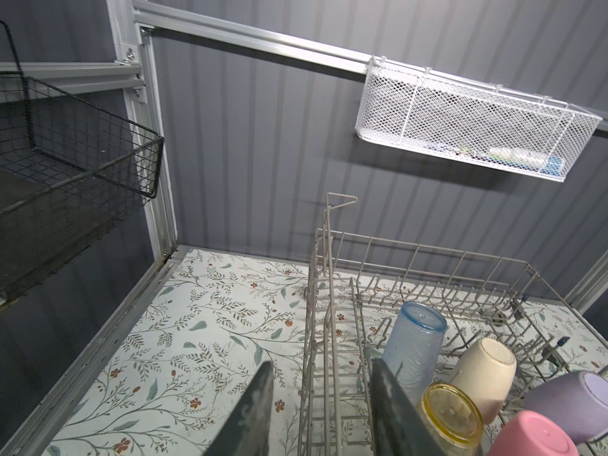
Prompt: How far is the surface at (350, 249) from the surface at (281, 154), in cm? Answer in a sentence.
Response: A straight line from the surface at (350, 249) to the surface at (281, 154) would be 30.4 cm long.

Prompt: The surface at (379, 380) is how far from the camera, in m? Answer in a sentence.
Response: The surface at (379, 380) is at a depth of 0.081 m.

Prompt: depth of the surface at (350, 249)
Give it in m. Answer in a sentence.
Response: The distance between the lens and the surface at (350, 249) is 0.705 m.

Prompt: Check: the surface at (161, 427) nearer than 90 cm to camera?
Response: yes

